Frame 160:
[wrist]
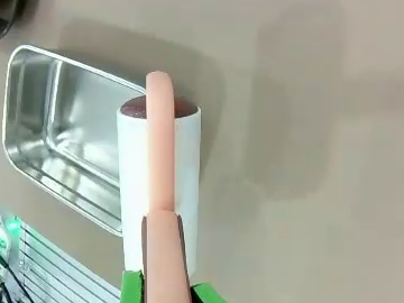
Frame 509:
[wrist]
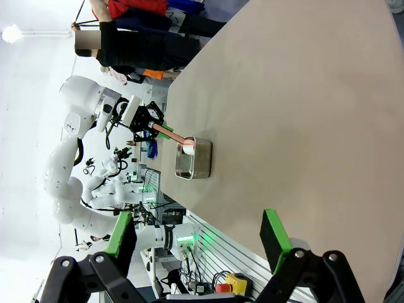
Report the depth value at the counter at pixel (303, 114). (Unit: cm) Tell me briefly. Around 33.8 cm.
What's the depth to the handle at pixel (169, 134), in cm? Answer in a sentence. It's about 67.4 cm away.
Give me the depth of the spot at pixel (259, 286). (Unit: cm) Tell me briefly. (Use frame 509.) Looks like 59.5 cm.
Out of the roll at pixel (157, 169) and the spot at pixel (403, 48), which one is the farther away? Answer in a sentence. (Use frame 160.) The spot at pixel (403, 48) is further away.
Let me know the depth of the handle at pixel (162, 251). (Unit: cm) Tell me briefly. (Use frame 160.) Close to 14.4 cm.
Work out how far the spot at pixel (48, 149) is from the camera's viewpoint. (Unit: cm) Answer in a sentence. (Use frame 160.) It's roughly 41.1 cm from the lens.
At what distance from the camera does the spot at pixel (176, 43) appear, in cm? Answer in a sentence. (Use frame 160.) It's about 32.4 cm away.
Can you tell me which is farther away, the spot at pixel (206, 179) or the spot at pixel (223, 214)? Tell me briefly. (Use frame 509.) Farther: the spot at pixel (206, 179)
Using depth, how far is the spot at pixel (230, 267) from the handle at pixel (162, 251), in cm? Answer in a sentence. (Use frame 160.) The distance is about 21.5 cm.
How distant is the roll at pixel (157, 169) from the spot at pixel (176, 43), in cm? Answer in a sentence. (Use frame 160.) I'd say 18.1 cm.
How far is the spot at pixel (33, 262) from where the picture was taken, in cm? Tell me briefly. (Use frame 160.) 74.9 cm or so.
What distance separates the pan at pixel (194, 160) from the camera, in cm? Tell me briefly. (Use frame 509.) Close to 60.8 cm.
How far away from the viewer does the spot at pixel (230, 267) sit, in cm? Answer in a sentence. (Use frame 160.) I'd estimate 34.6 cm.
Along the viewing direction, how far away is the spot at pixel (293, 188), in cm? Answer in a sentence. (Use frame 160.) It's roughly 30.4 cm from the lens.
